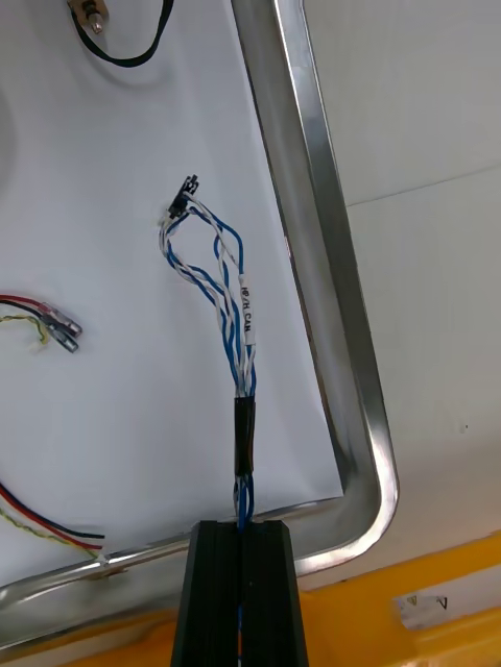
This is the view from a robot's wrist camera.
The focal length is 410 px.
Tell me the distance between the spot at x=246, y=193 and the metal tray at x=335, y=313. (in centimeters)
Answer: about 7.1 centimeters
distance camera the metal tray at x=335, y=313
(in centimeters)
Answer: about 18.8 centimeters
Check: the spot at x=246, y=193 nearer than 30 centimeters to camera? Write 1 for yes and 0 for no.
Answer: 1
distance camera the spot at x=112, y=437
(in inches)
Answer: about 8.5 inches
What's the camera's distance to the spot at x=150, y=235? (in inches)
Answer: about 7.7 inches
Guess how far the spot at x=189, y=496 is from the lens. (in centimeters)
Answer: about 22.6 centimeters
